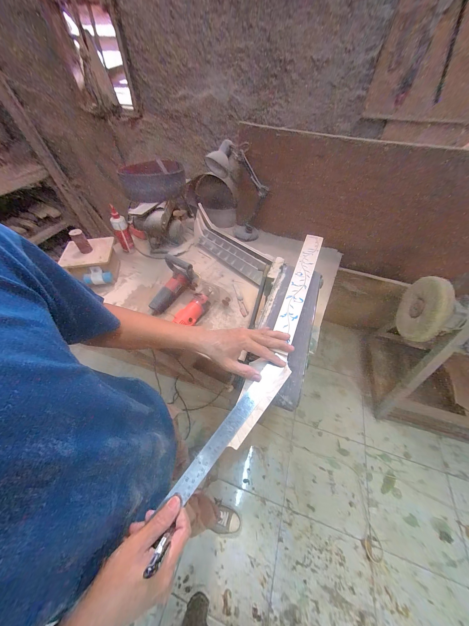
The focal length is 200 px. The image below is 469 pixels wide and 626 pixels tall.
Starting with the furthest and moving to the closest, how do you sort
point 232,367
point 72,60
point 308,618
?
point 72,60, point 308,618, point 232,367

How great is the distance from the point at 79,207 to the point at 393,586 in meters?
2.81

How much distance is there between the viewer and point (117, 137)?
1169mm

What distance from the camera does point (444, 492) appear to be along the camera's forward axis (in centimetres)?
98.7

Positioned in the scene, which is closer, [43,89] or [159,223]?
[159,223]

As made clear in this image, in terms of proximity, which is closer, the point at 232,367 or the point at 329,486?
the point at 232,367

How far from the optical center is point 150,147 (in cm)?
118.1

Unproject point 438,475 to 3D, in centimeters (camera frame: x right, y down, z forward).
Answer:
(105.1, 83.7, 102.8)

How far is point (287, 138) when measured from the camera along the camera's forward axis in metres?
0.81

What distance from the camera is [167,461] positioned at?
1.368ft

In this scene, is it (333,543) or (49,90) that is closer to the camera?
(333,543)

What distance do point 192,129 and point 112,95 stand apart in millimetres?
452

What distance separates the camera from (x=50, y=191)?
1.50m

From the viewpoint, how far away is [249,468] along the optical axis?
106.4cm

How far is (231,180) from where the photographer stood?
3.655 ft

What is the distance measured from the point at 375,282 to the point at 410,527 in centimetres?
114.8

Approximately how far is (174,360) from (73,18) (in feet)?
5.68

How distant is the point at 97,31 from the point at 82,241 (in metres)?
1.02

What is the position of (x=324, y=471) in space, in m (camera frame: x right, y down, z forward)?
(0.477, 0.836, 1.055)

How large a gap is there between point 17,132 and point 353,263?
2.24m

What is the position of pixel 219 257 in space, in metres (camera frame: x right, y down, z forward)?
(-0.076, -0.288, 1.031)

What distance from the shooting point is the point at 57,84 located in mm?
1072

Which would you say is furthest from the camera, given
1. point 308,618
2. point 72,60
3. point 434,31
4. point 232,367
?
point 72,60
